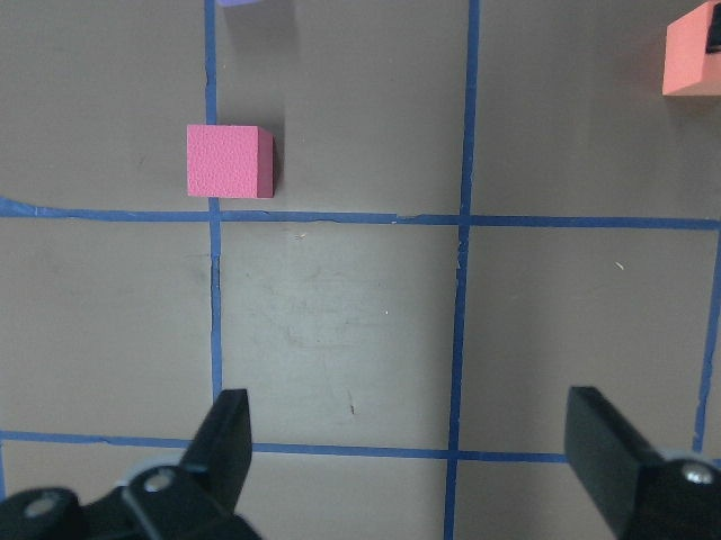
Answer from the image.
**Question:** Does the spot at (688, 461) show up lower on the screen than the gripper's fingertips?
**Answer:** yes

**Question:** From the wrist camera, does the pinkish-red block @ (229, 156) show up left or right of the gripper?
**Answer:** left

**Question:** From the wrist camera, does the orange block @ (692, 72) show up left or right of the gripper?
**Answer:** right

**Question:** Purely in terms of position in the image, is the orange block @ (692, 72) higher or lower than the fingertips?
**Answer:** higher

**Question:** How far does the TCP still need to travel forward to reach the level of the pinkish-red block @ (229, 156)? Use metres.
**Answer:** approximately 0.299 m

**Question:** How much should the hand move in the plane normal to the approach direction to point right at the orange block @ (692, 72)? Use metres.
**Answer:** right by 0.244 m, up by 0.139 m

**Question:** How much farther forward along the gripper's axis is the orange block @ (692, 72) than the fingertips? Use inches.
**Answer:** approximately 12.1 in

